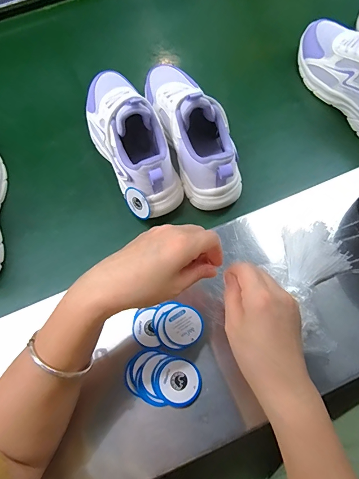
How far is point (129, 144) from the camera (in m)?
0.43
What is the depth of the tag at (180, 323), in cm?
40.8
